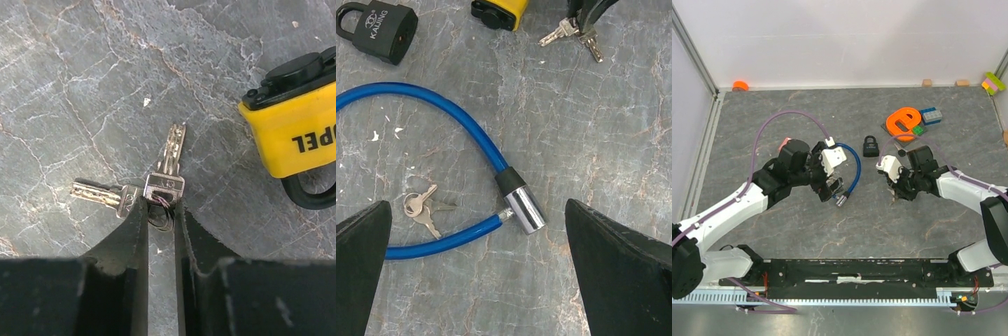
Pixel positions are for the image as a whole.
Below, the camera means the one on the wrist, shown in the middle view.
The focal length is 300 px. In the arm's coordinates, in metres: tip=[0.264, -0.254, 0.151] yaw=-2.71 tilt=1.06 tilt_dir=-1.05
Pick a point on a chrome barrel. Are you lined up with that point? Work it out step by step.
Chrome barrel: at (525, 209)
Going straight down, the gripper lands at: (499, 212)
Error right in the picture: about 0.023 m
Error up in the picture: about 0.002 m
Picture right, in the arm's axes = (cos(yaw), sin(yaw)) = (cos(-2.71), sin(-2.71)) = (-0.908, -0.418)
Picture up, in the arm's axes = (-sin(yaw), cos(yaw)) = (0.418, -0.908)
Move = error right * picture right + error up * picture up = 0.023 * (-0.908, -0.418) + 0.002 * (0.418, -0.908) = (-0.020, -0.011) m
Goal = tip + move = (0.264, -0.254) + (-0.020, -0.011) = (0.244, -0.265) m
Length of the move = sqrt((-0.020)^2 + (-0.011)^2) = 0.023 m
Lined up (within 0.02 m)? 0.023 >= 0.02, so no
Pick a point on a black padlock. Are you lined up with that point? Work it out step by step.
Black padlock: at (378, 29)
Going straight down, the gripper lands at: (499, 212)
Error right in the picture: about -0.113 m
Error up in the picture: about 0.178 m
Picture right, in the arm's axes = (cos(yaw), sin(yaw)) = (cos(-2.71), sin(-2.71)) = (-0.908, -0.418)
Picture up, in the arm's axes = (-sin(yaw), cos(yaw)) = (0.418, -0.908)
Move = error right * picture right + error up * picture up = -0.113 * (-0.908, -0.418) + 0.178 * (0.418, -0.908) = (0.177, -0.114) m
Goal = tip + move = (0.264, -0.254) + (0.177, -0.114) = (0.441, -0.368) m
Length of the move = sqrt(0.177^2 + (-0.114)^2) = 0.211 m
Lined up (within 0.02 m)? 0.211 >= 0.02, so no
